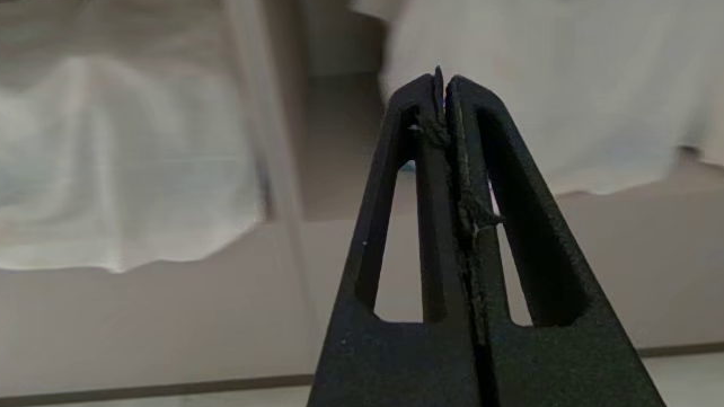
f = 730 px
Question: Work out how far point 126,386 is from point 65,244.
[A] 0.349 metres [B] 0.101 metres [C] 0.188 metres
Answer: [A] 0.349 metres

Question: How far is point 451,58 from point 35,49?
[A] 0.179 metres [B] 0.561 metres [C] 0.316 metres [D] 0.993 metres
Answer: [B] 0.561 metres

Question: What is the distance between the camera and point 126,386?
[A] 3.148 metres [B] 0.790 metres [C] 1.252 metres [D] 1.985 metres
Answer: [C] 1.252 metres

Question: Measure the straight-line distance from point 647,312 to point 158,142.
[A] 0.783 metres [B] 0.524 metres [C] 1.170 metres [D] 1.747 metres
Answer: [A] 0.783 metres

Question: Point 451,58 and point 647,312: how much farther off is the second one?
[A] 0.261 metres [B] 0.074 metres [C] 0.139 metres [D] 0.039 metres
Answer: [A] 0.261 metres

